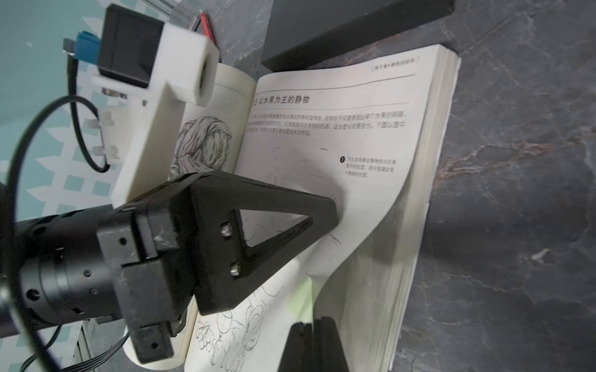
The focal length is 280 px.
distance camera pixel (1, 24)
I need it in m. 0.556 meters
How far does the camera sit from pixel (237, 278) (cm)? 15.4 centimeters
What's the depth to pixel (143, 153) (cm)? 13.8 centimeters
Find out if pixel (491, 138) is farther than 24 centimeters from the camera no
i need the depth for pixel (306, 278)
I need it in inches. 7.0 inches
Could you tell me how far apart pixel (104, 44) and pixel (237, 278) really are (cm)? 12.4 centimeters
